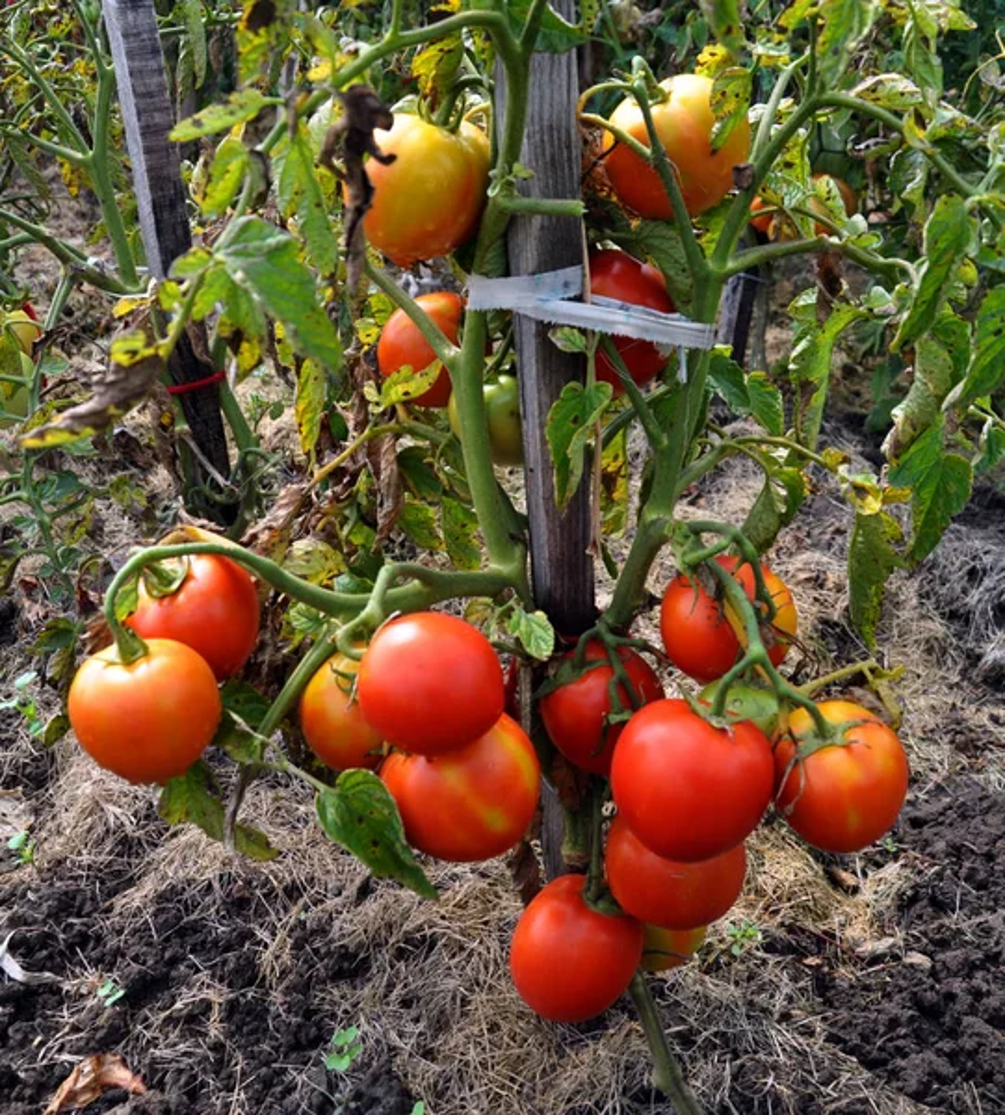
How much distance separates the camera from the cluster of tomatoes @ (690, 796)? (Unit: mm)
Looks like 684 mm.
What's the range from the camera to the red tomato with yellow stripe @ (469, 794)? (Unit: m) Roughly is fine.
The red tomato with yellow stripe @ (469, 794) sits about 0.71 m away.
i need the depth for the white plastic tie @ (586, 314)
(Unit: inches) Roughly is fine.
28 in or so.
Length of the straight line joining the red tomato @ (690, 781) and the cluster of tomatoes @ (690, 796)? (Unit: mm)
Around 6 mm, point to point.
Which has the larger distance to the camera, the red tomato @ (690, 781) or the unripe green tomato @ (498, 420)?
The unripe green tomato is the more distant one.
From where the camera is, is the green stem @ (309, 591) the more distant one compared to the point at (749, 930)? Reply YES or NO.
NO
